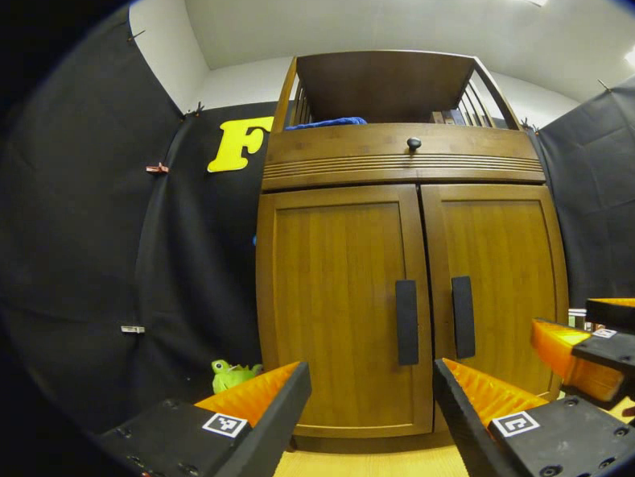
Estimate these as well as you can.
- What's the camera's distance to the surface at (451, 236), in inches?
- 14.6 in
- Depth of the surface at (201, 268) from the viewer, in inches?
- 35.8 in
- Given 6 in, is the surface at (470, 198) nearer the camera than that? True or false?
- false
- Now find how far the surface at (386, 193) is from the surface at (451, 236). Report lengths in inches.
- 5.3 in
- How far away from the viewer does the surface at (208, 259) sit, in inches?
- 36.2 in
